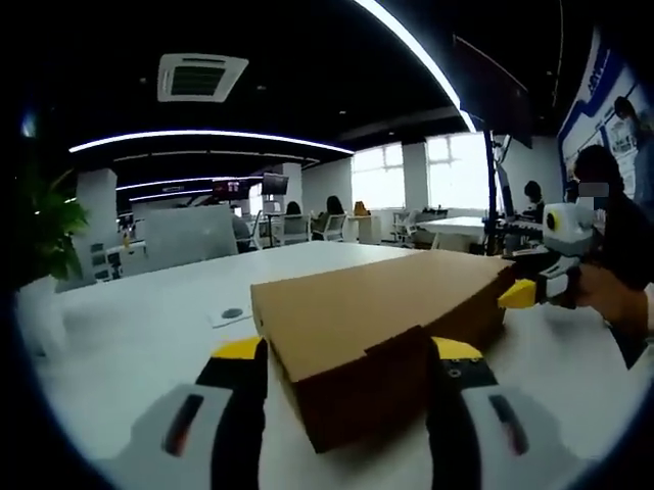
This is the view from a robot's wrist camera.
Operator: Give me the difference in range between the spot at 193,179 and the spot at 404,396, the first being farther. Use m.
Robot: 4.43
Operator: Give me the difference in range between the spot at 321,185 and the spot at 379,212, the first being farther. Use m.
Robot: 0.82
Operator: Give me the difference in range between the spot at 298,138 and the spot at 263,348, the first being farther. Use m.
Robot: 4.17
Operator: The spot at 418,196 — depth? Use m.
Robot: 4.82
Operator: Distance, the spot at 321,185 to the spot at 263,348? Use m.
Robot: 6.35
